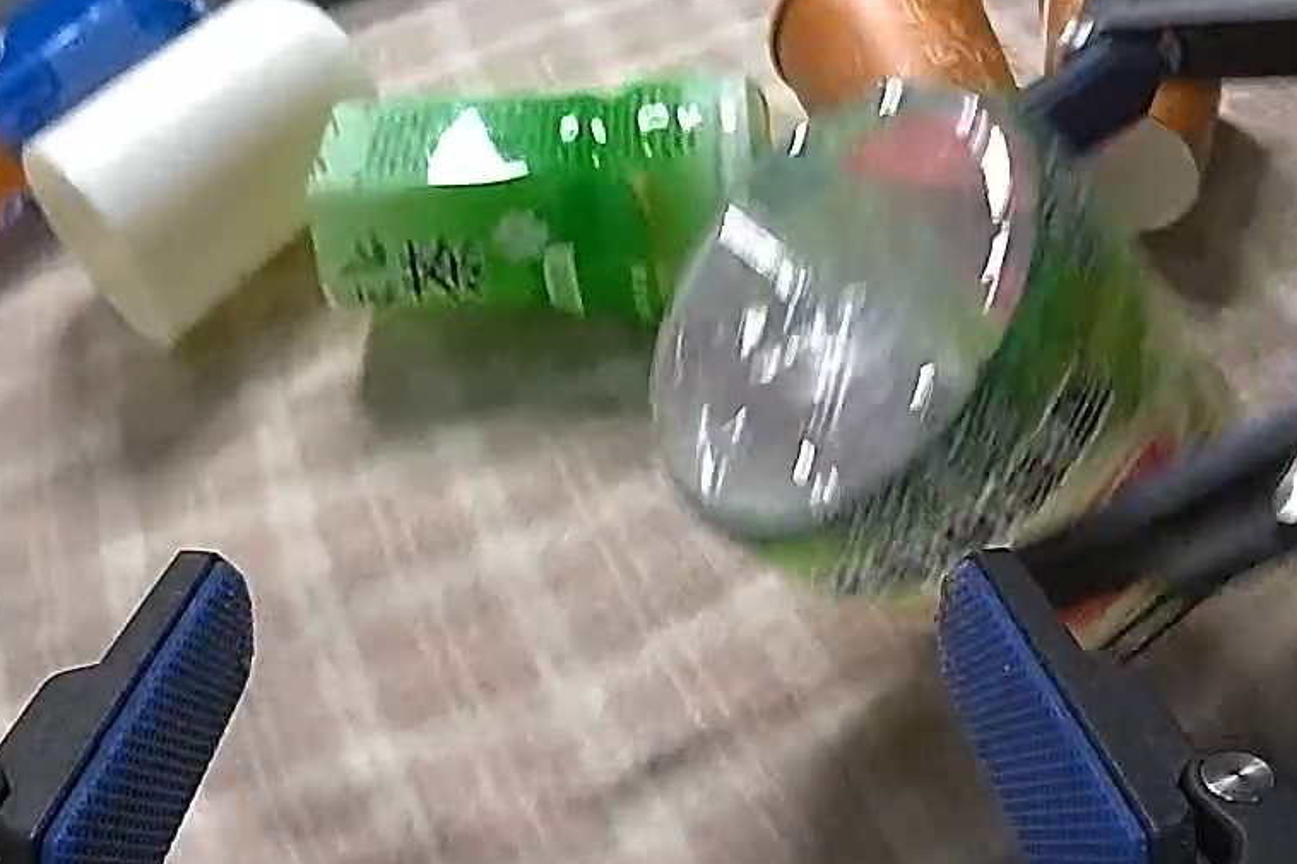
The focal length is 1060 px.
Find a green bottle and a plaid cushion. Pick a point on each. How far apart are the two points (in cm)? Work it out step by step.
Green bottle: at (536, 207), depth ≈ 25.8 cm
Plaid cushion: at (279, 515), depth ≈ 26.0 cm
Gap in the image plane ≈ 10.4 cm
Depth gap = 26.0 − 25.8 = 0.2 cm
Straight-line distance = √(gap in the image plane² + depth gap²) = √(10.4² + 0.2²) = 10.4 cm
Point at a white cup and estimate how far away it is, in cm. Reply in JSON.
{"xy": [194, 173], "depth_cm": 26.6}
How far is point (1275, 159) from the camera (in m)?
0.315
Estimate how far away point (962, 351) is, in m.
0.133
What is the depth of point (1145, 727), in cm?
7.8
